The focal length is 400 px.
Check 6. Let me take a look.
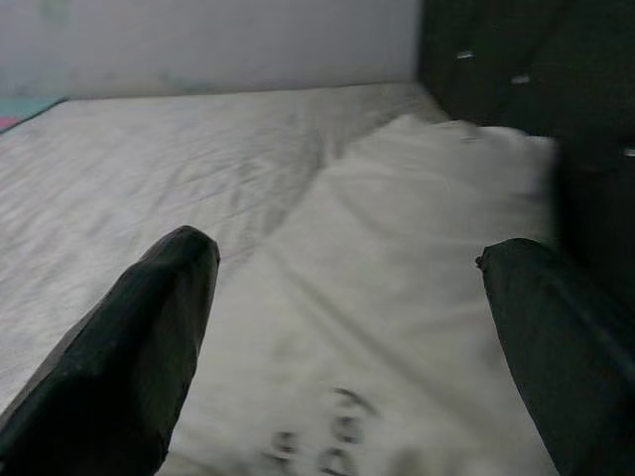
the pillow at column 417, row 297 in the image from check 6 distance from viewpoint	32.1 centimetres
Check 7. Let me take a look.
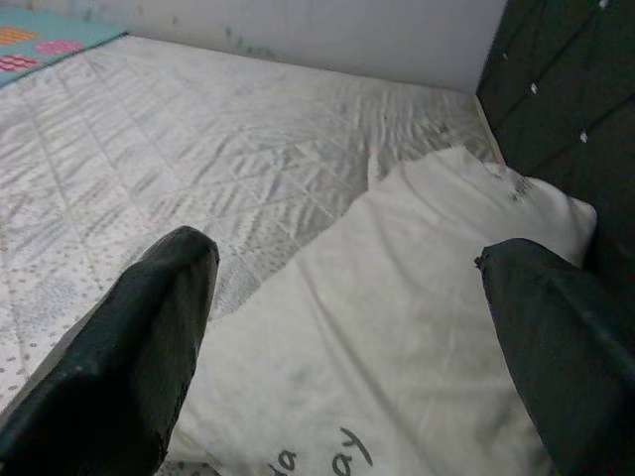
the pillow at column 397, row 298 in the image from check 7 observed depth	39.0 centimetres
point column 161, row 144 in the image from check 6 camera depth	100.8 centimetres
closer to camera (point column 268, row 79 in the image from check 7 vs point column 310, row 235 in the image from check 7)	point column 310, row 235 in the image from check 7
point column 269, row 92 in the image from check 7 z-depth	114.8 centimetres
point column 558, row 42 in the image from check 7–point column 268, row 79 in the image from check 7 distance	76.3 centimetres
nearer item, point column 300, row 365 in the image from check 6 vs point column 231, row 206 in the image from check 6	point column 300, row 365 in the image from check 6
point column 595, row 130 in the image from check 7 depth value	64.8 centimetres
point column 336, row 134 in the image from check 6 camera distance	101.7 centimetres
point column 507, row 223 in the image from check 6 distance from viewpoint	40.0 centimetres
